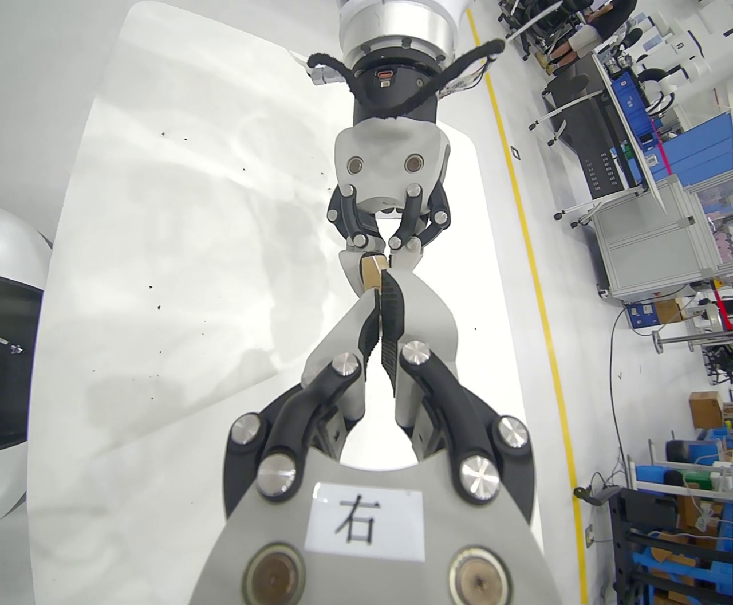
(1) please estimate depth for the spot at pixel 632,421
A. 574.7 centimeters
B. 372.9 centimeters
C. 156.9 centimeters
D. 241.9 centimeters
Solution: D
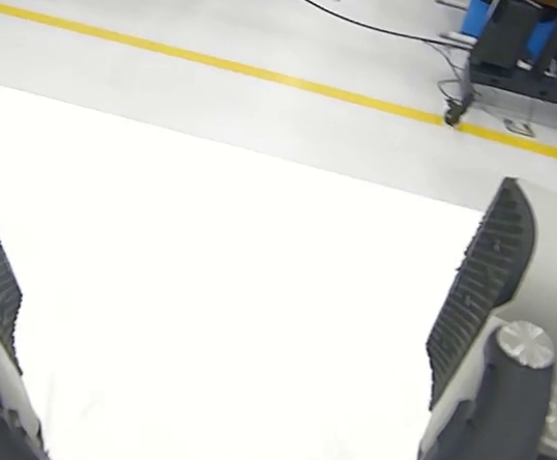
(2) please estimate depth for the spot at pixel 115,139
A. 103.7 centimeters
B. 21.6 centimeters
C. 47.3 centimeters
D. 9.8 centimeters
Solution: C
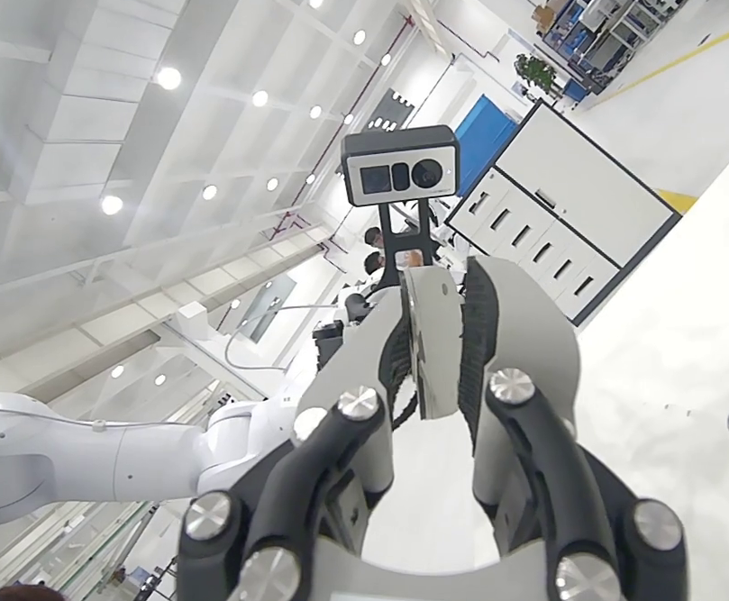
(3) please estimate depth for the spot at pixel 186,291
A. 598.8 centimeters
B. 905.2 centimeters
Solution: A
